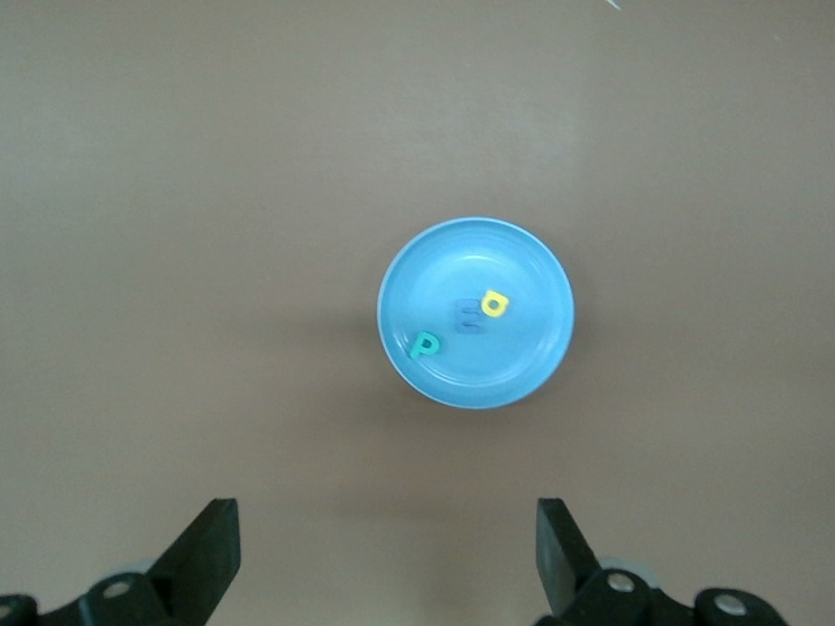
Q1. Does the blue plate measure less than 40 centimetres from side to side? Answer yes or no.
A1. yes

